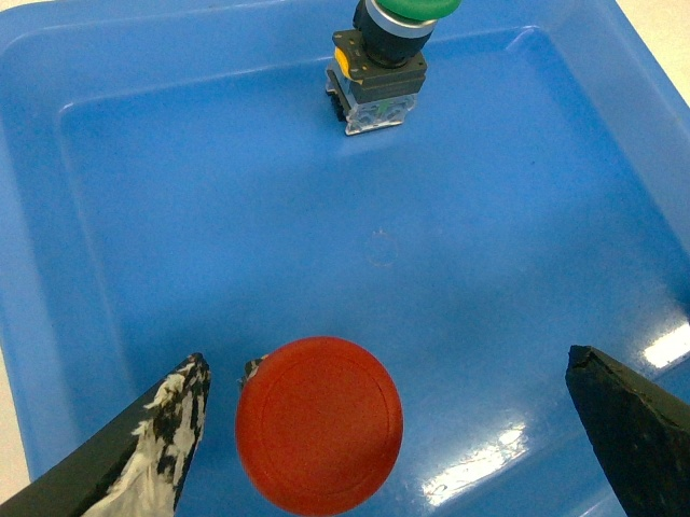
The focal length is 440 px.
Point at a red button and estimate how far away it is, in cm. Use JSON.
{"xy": [320, 423], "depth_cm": 9.5}
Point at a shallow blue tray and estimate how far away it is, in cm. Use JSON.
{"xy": [507, 217], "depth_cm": 22.0}
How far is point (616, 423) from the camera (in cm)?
8.5
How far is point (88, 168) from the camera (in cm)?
17.8
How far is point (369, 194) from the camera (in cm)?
20.5
